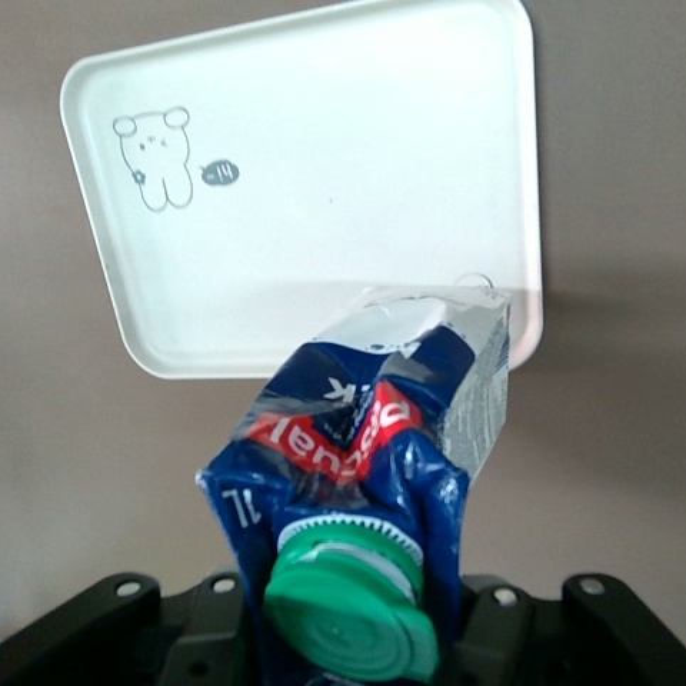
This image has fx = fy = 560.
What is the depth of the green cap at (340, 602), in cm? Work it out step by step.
Physical span ≈ 2.7 cm
Edge pixels: (265, 602), (418, 602)
Apparent span = 418 - 265 = 153 px
Distance = focal length * physical span / apparent span = 560 * 2.7 / 153 = 9.9 cm
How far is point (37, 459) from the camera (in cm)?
50.6
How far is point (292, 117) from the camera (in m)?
0.342
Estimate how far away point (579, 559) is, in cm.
39.2
